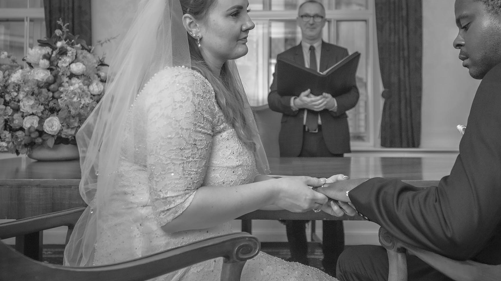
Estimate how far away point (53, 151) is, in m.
2.668
